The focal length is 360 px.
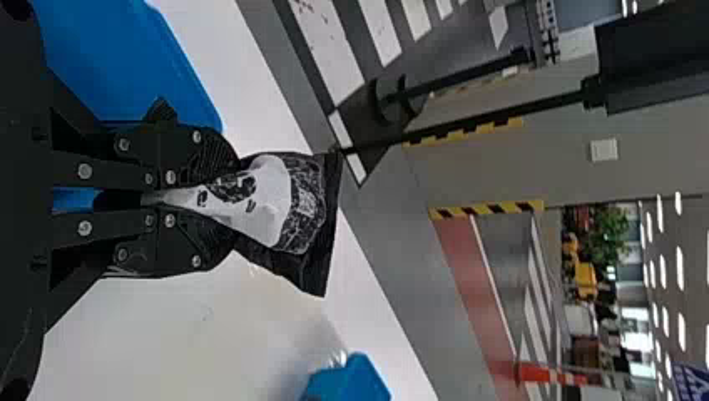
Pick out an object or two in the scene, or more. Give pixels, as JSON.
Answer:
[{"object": "packet", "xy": [276, 204]}]

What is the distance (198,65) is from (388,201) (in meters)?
1.923

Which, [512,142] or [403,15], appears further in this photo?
[403,15]

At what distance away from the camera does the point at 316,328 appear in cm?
51.8

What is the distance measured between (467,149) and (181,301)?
87.27 inches

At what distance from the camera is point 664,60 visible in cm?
115.6

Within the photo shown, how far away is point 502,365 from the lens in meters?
4.010

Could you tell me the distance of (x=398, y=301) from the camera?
2.281m

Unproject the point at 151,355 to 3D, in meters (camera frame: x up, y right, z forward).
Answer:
(-0.148, -0.193, 0.340)

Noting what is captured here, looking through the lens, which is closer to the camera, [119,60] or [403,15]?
[119,60]

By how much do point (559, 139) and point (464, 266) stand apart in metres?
1.607

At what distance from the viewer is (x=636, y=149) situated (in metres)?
1.946

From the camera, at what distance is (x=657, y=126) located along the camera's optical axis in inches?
72.39

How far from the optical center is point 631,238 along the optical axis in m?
7.773

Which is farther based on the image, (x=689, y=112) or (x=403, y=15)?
(x=403, y=15)

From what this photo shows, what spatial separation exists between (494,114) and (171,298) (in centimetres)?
136.0

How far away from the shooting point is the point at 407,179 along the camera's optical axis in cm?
252.9

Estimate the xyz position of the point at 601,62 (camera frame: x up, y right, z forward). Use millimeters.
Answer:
(477, 857, 1247)
